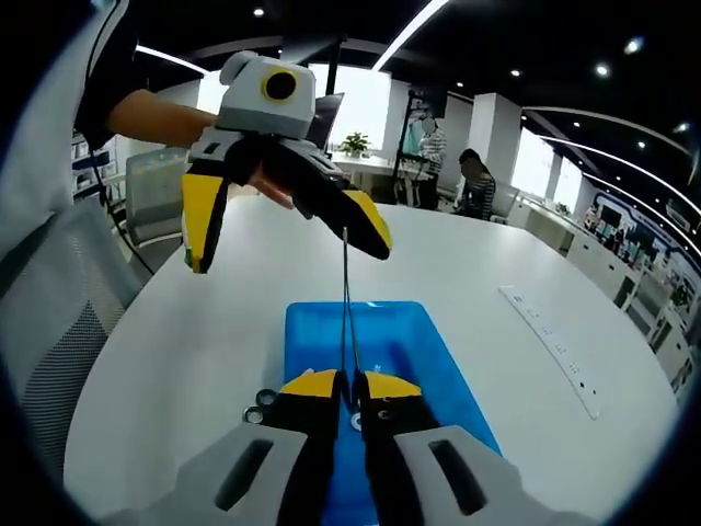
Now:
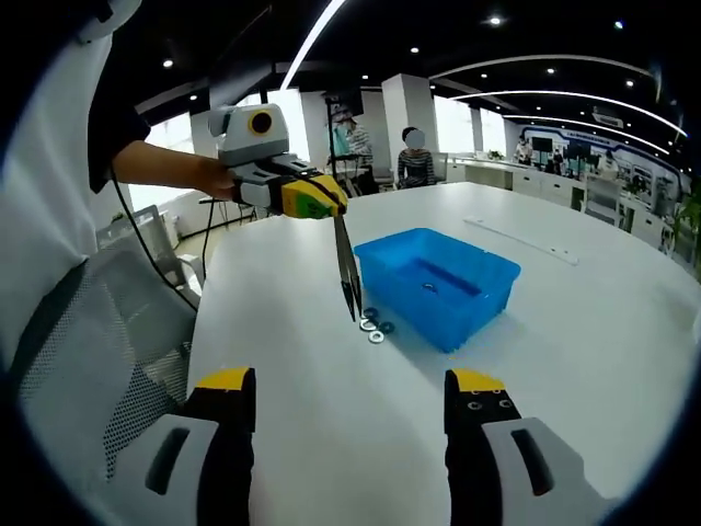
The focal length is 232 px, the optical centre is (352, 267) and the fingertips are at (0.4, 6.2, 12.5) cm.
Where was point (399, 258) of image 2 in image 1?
[368, 333]
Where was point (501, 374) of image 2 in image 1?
out of view
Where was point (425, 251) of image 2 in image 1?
[409, 338]
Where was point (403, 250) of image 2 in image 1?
[377, 325]
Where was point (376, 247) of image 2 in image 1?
[329, 311]
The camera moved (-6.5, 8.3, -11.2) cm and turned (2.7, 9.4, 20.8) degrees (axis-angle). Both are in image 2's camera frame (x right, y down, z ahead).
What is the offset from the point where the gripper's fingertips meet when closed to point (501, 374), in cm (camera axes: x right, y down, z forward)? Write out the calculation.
In image 1: out of view, so can't triangulate
Depth by eye ≈ 15.1 cm
Right of the camera ≈ 12.6 cm
Down from the camera ≈ 9.0 cm
From the fingertips = (right, down, depth) − fingertips = (12.6, 9.0, 15.1) − (0.4, 6.2, 12.5) = (12.2, 2.8, 2.6) cm
Is that point where the fingertips would close? no
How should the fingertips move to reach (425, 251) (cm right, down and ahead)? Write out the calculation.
In image 1: (409, 338)
Lens distortion: small
With the camera's turn undone = (409, 338) rotated by (-2.7, -9.4, -20.8) degrees = (394, 329)
Shift in y = 329 − 251 = 78 px
Pixels from centre = 329 − 267 = 62 px
Depth = (focal length × move down − pixels from centre × move ahead) ÷ shift = (232 × 8.3 − 62 × (-11.2)) ÷ 78 = (1925.6 − (-694.4)) ÷ 78 = 2620 ÷ 78 = 33.6 cm
Right of the camera ≈ 11.1 cm
Down from the camera ≈ -2.4 cm
From the fingertips = (right, down, depth) − fingertips = (11.1, -2.4, 33.6) − (0.4, 6.2, 12.5) = (10.7, -8.6, 21.1) cm
Is that point where the fingertips would close? no
